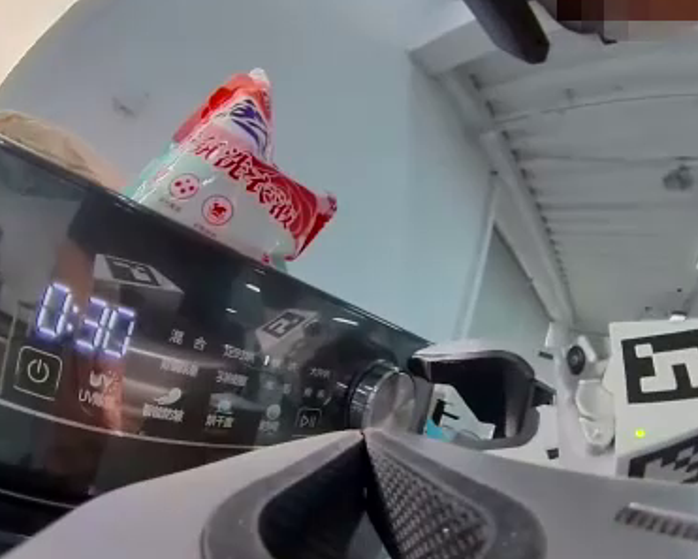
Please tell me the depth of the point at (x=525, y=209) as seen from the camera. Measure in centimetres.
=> 223.9 centimetres.
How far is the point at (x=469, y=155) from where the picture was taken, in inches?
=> 70.0 inches.
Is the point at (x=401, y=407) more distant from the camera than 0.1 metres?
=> Yes.
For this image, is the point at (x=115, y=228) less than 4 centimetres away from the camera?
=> No.
